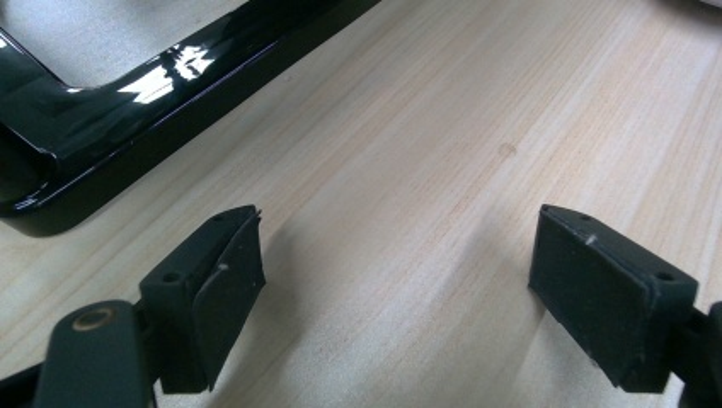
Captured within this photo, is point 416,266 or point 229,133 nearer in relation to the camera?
point 416,266

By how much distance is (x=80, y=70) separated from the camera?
143 millimetres

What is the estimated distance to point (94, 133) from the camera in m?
0.111

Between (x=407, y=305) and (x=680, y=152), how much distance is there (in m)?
0.111

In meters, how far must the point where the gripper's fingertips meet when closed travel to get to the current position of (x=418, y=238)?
0.008

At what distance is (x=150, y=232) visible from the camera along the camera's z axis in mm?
110

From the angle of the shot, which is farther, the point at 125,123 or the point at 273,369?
the point at 125,123

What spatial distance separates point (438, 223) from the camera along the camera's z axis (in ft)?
0.371

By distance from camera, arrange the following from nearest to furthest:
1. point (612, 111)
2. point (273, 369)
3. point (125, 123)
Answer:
1. point (273, 369)
2. point (125, 123)
3. point (612, 111)

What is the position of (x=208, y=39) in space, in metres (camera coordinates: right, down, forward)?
(-0.055, -0.059, 0.131)

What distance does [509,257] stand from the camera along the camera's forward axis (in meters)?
0.108

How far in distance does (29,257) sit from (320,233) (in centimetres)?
8.4

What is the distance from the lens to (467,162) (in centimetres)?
12.4

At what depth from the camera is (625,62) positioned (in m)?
0.149

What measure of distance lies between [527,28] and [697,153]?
0.080 meters

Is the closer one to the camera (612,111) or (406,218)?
(406,218)

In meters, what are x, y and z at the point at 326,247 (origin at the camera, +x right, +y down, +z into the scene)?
(-0.010, 0.013, 0.109)

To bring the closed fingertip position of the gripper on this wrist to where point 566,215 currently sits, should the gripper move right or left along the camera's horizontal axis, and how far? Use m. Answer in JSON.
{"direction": "right", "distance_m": 0.035}

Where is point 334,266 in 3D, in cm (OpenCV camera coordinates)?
(-0.8, 1.8, 10.6)

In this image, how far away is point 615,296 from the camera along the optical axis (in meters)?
0.063

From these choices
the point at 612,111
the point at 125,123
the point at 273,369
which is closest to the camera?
the point at 273,369

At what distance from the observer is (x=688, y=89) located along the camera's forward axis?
14.2cm

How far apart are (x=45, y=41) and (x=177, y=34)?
2.09 inches

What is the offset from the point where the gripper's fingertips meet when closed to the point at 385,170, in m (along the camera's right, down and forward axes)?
(-0.002, -0.018, 0.008)

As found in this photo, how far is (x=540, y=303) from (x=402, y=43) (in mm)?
112

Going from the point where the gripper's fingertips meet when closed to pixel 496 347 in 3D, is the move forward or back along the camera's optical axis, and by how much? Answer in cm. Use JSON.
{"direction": "back", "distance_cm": 1.8}

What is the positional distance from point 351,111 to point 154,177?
7.0 cm
